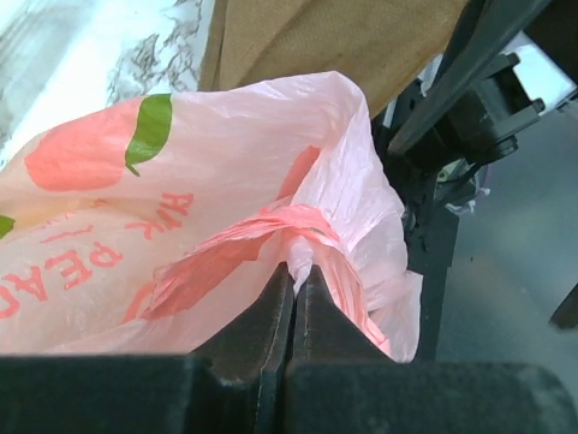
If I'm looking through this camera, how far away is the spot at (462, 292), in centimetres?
About 50.2 cm.
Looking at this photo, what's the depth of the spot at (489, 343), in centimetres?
About 50.0 cm.
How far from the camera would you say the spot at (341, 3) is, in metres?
That's 0.314 m.
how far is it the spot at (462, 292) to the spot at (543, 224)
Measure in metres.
They're about 0.200 m apart.
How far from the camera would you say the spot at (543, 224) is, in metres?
It's 0.607 m away.
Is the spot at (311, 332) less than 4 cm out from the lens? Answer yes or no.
No.
